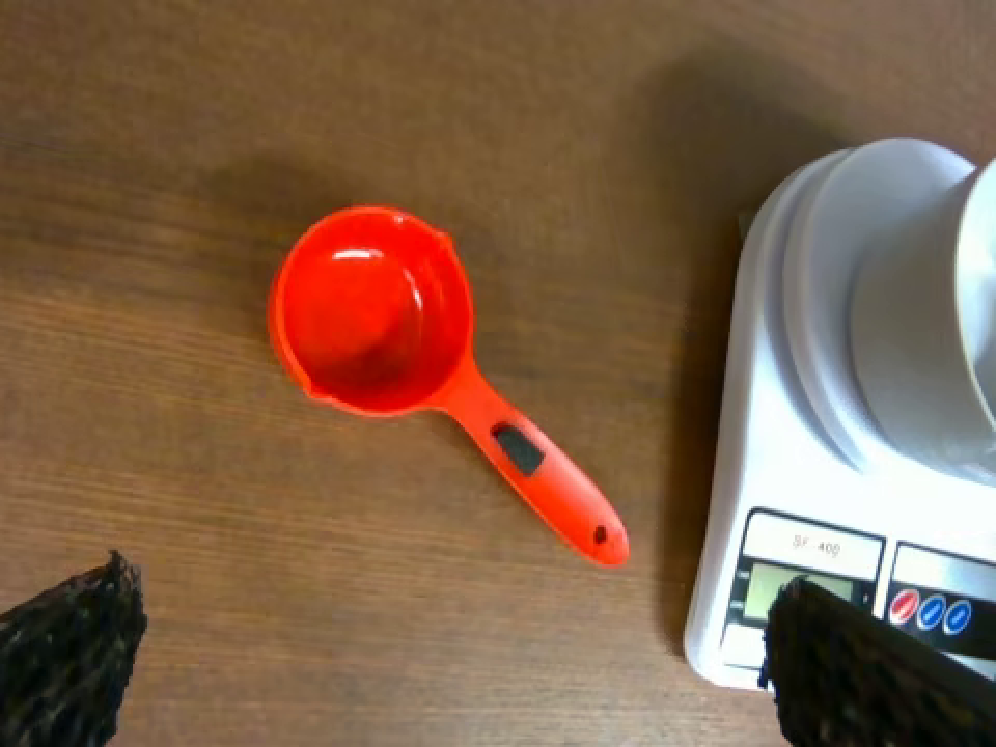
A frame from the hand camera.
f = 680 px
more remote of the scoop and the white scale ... the white scale
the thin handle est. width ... 1.9cm
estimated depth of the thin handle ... 21.7cm
